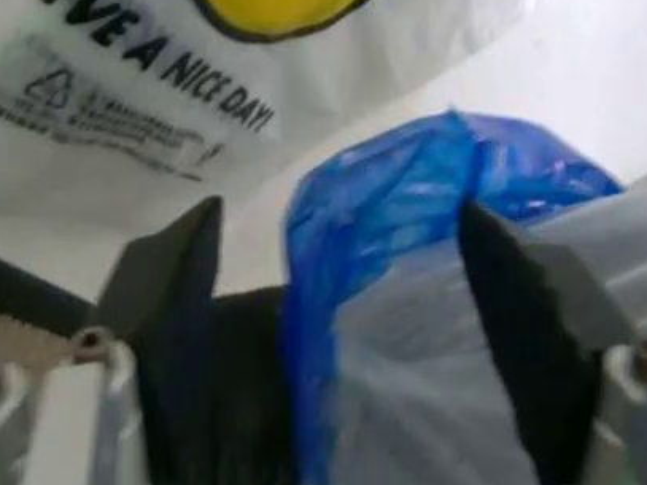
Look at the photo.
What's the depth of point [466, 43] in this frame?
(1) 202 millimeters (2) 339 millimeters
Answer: (2)
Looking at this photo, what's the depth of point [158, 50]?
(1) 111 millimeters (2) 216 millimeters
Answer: (2)
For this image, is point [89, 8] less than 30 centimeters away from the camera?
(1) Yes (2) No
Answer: (1)
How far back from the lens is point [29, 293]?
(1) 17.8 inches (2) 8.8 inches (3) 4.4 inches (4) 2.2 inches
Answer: (1)
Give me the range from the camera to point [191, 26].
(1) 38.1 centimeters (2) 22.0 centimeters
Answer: (2)
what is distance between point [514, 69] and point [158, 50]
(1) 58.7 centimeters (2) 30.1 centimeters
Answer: (2)
